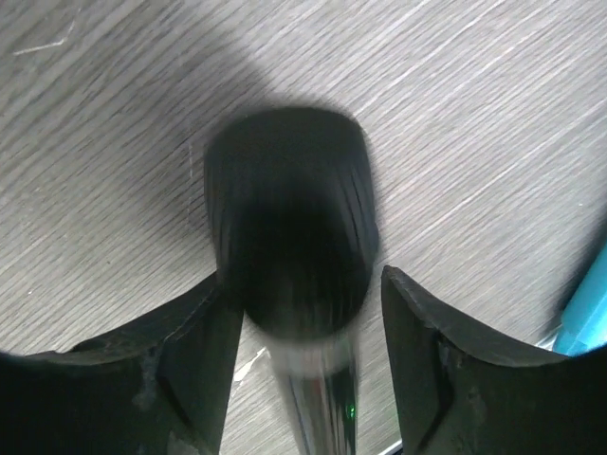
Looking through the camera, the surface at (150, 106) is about 0.12 metres away.
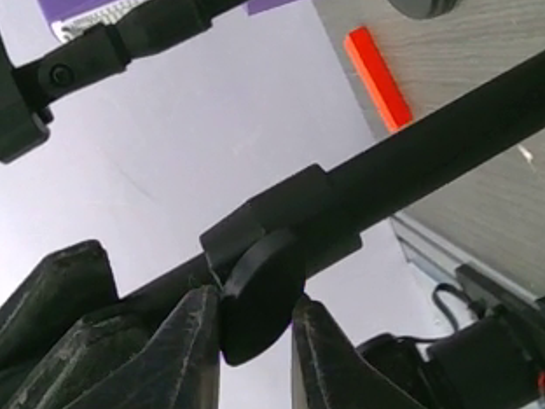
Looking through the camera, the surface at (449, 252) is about 0.62 metres away.
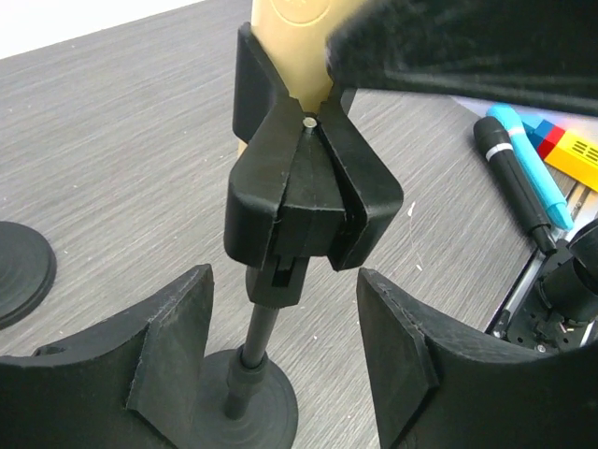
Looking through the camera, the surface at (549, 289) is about 0.46 metres away.
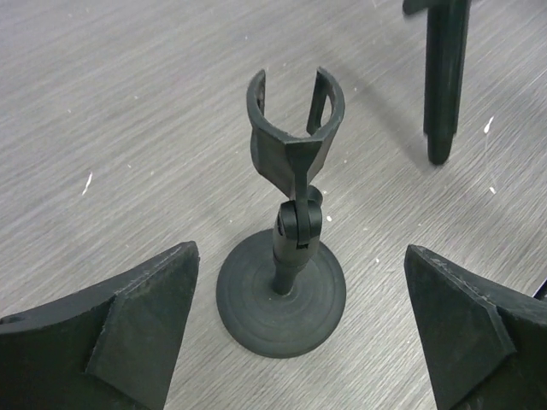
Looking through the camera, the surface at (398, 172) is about 0.39 metres away.
